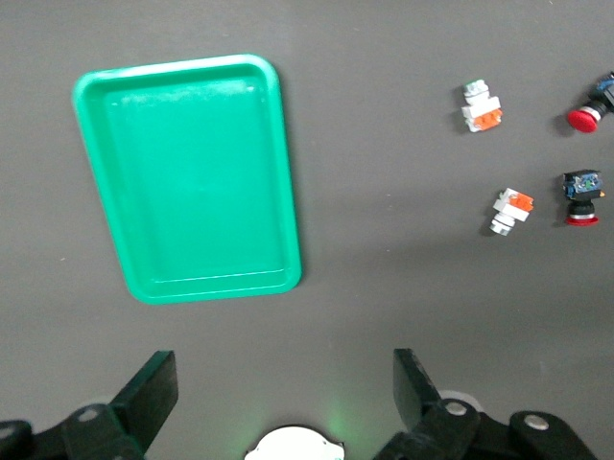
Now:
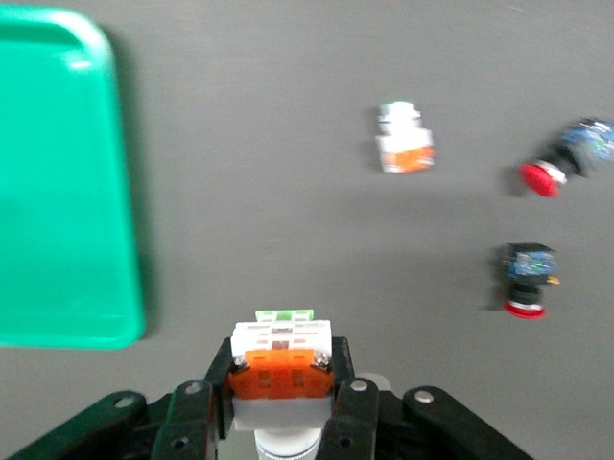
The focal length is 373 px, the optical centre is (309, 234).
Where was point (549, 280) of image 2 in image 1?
[599, 193]
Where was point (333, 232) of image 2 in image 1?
[432, 183]
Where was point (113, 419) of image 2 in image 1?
on the gripper
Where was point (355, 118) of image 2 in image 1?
[442, 97]
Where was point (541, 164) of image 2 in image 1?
[582, 109]
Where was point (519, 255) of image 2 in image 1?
[573, 179]
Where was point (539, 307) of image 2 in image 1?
[595, 215]
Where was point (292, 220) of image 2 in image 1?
[402, 178]
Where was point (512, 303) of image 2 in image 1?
[573, 216]
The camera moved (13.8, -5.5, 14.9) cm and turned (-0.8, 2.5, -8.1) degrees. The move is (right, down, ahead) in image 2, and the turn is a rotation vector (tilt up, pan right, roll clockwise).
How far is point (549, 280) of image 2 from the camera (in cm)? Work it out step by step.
Match in image 1: (599, 193)
Lens distortion: small
With the camera's turn undone = (599, 193) rotated by (0.8, -2.5, 8.1) degrees = (577, 228)
Disparity in y = 228 - 280 = -52 px
Pixels from centre = 228 - 234 = -6 px
Depth = (focal length * move down - pixels from centre * move ahead) / disparity = (373 * (-5.5) - (-6) * 14.9) / (-52) = (-2051.5 - (-89.4)) / (-52) = -1962.1 / (-52) = 37.7 cm
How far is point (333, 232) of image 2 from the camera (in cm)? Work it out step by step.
Match in image 1: (432, 183)
Lens distortion: small
With the camera's turn undone = (432, 183) rotated by (0.8, -2.5, 8.1) degrees = (421, 195)
Disparity in x = 421 - 333 = 88 px
Pixels from centre = 421 - 309 = 112 px
Depth = (focal length * move right - pixels from centre * move ahead) / disparity = (373 * 13.8 - 112 * 14.9) / 88 = (5147.4 - 1668.8) / 88 = 3478.6 / 88 = 39.5 cm
